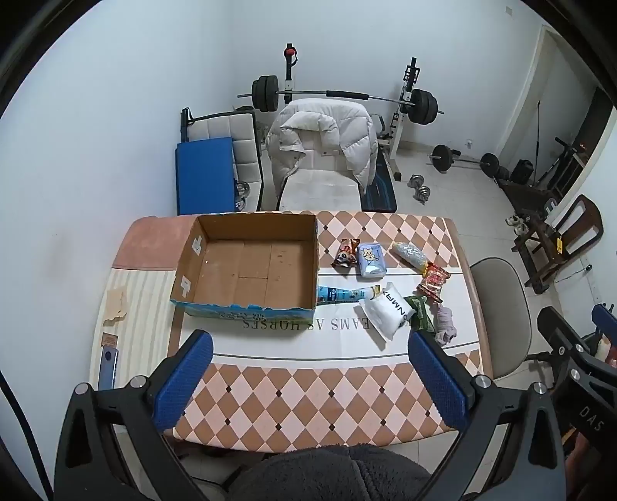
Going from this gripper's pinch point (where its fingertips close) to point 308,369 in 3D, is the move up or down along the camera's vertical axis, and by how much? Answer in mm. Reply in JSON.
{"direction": "down", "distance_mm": 213}

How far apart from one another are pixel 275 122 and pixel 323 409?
1.275 meters

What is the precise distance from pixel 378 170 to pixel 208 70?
1.485 metres

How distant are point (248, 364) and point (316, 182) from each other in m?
1.036

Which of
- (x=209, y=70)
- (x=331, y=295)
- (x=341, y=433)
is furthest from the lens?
(x=209, y=70)

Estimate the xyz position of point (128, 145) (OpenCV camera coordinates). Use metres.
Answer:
(-0.685, -0.433, 0.609)

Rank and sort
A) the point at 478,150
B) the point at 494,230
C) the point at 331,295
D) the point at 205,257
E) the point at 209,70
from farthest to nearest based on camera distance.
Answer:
the point at 478,150 → the point at 494,230 → the point at 209,70 → the point at 205,257 → the point at 331,295

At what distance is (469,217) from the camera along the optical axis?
1.773 meters

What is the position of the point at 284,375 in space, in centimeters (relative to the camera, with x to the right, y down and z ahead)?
(-6.2, 26.1, 49.6)

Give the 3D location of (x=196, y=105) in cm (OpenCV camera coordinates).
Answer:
(-67.4, -91.0, 104.3)

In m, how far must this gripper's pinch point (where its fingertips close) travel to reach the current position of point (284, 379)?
0.435

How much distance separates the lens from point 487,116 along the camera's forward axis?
1703mm

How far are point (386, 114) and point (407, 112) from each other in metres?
0.354

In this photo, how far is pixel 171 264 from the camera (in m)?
0.634

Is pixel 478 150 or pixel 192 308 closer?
pixel 192 308

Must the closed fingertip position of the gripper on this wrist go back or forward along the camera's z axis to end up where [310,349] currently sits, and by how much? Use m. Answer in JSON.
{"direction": "forward", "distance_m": 0.399}

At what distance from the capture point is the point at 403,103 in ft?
5.029

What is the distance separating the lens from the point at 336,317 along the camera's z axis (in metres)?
0.572

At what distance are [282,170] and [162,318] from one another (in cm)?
104.1

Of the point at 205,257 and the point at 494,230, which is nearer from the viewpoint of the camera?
the point at 205,257

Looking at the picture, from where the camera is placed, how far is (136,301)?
565 mm

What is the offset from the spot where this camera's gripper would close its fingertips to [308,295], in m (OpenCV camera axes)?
(-0.006, 0.052, 0.460)

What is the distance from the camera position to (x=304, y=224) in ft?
2.038

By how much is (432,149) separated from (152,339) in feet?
9.471

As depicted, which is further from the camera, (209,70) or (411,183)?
(411,183)

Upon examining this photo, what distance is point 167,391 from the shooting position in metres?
0.070

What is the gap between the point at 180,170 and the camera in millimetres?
992
